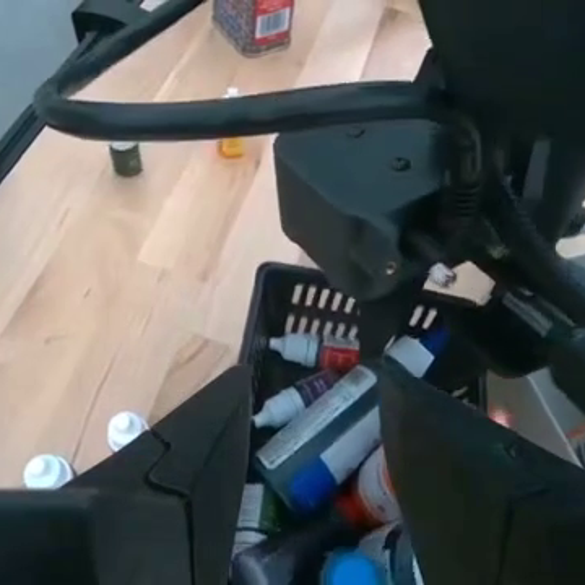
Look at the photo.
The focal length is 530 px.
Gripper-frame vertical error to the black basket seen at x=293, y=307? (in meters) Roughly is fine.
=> 0.04 m down
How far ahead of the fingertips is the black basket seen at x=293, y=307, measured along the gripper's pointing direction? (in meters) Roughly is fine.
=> 0.15 m
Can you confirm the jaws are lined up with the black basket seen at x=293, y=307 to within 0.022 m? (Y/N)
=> N
